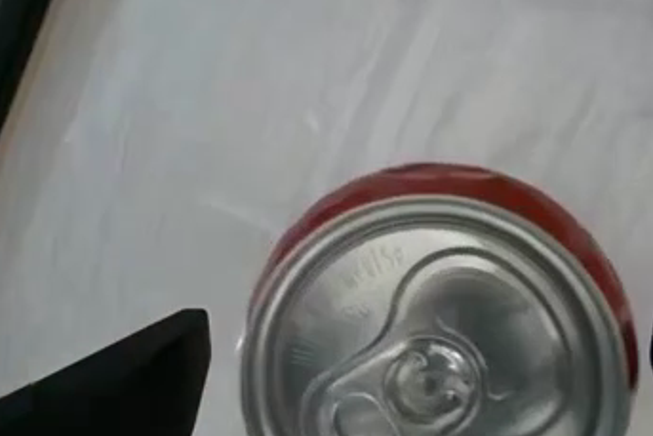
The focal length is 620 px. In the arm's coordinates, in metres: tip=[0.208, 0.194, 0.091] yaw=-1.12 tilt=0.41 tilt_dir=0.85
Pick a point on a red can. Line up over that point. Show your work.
Red can: at (442, 376)
Where the gripper would land: (425, 335)
Error right in the picture ≈ 0.004 m
Error up in the picture ≈ -0.005 m
Picture right, in the arm's axes = (cos(yaw), sin(yaw)) = (cos(-1.12), sin(-1.12)) = (0.436, -0.900)
Picture up, in the arm's axes = (-sin(yaw), cos(yaw)) = (0.900, 0.436)
Move = error right × picture right + error up × picture up = 0.004 × (0.436, -0.900) + (-0.005) × (0.900, 0.436) = (-0.003, -0.006) m
New position = tip + move = (0.208, 0.194) + (-0.003, -0.006) = (0.205, 0.188) m
Distance to move = √((-0.003)² + (-0.006)²) = 0.007 m
Lined up already (within 0.02 m)? 0.007 < 0.02, so yes
